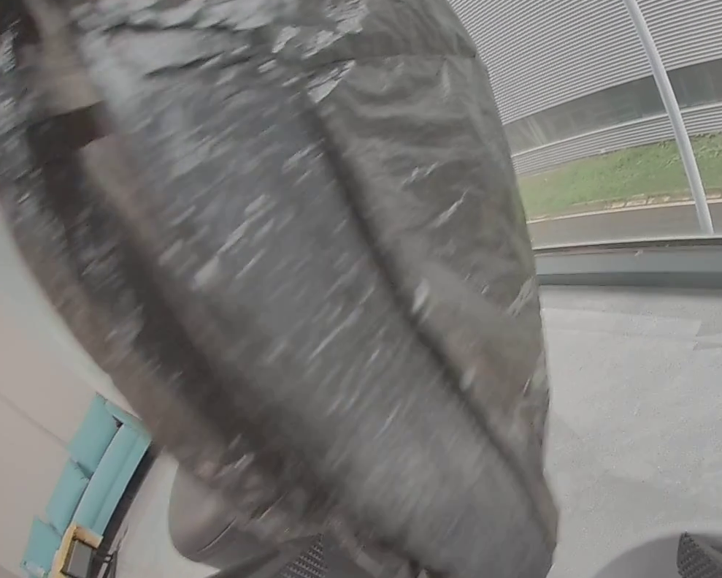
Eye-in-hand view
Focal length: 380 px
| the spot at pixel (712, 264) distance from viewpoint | 458 mm. |
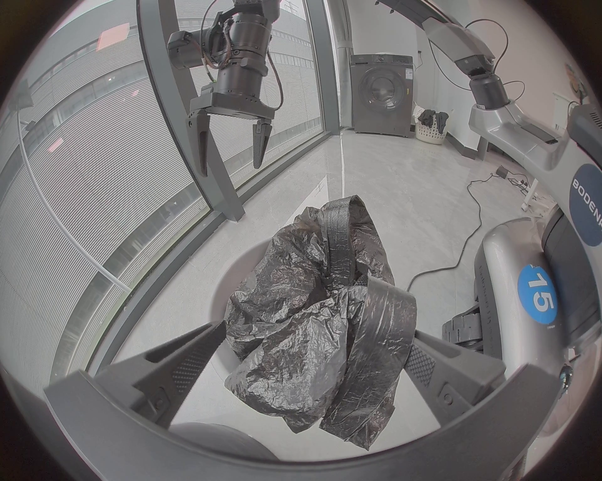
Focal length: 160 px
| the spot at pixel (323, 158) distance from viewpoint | 1049 mm. |
